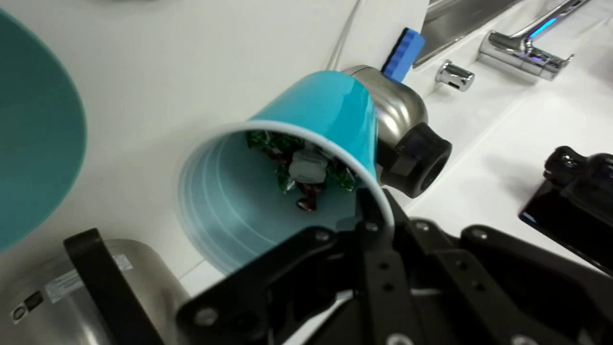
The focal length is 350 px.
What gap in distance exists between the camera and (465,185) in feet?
2.14

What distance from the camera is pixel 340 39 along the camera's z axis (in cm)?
46.1

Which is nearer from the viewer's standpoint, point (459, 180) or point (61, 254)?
point (61, 254)

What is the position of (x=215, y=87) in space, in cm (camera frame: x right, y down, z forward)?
(-9.5, -8.8, 35.9)

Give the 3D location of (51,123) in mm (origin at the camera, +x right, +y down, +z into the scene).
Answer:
(-164, -32, 223)

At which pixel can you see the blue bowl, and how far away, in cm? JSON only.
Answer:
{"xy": [33, 134], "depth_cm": 23.1}

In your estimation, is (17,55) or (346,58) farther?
(346,58)

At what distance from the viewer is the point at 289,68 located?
42.1cm

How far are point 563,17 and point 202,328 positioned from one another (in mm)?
1308

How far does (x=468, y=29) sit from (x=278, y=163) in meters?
0.79

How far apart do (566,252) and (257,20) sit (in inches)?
22.98

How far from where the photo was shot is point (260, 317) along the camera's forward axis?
86mm

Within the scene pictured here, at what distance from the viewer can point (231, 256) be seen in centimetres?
18.2

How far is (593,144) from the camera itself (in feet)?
2.40

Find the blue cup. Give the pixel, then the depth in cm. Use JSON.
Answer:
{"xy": [325, 100], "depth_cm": 16.1}

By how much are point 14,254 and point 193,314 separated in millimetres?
311

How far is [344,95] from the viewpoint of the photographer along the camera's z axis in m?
0.18

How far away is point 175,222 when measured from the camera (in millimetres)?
430

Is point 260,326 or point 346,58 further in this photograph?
point 346,58
